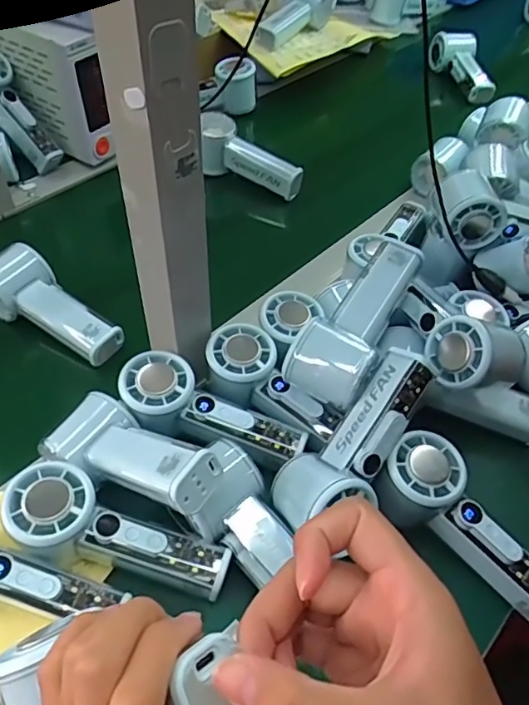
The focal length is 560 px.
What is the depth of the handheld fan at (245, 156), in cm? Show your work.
Endpoints: (201, 141), (303, 173)
True size ≈ 13.4 cm
Size in pixels = √((303 - 201)² + (173 - 141)²) = 107 px
Distance = focal length · true size / size in pixels = 560 · 13.4 / 107 = 70.1 cm
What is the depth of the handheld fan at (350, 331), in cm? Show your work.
Endpoints: (391, 239), (312, 397)
True size ≈ 14.6 cm
Size in pixels = √((391 - 312)² + (397 - 239)²) = 177 px
Distance = focal length · true size / size in pixels = 560 · 14.6 / 177 = 46.2 cm
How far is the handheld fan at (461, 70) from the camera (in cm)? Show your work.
Endpoints: (443, 31), (474, 105)
True size ≈ 12.7 cm
Size in pixels = √((474 - 443)² + (105 - 31)²) = 80 px
Distance = focal length · true size / size in pixels = 560 · 12.7 / 80 = 88.9 cm
